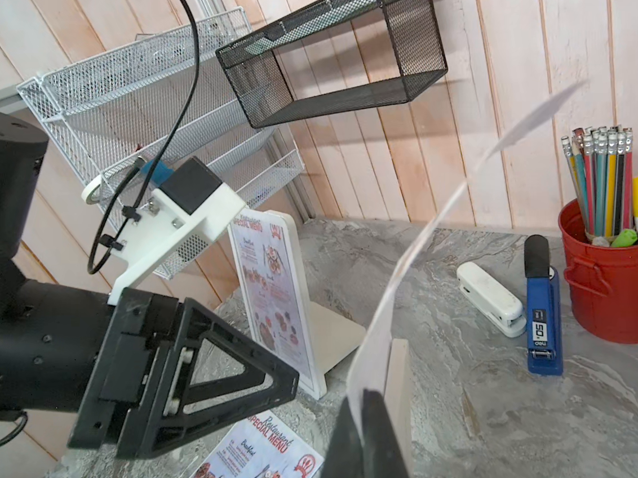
Keeping the white menu holder @ x=298, y=327 where it is, which way must the red pencil cup @ x=617, y=278 be moved to reach it, right or left? Answer: left
Would the fingertips end up beyond the white menu holder @ x=298, y=327 if the gripper moved forward exactly 600 millimetres? (Y/N) Answer: Y
Is a 100 millimetres forward movement of the gripper going to undershoot the red pencil cup @ x=617, y=278 with the fingertips? (Y/N) Answer: Y
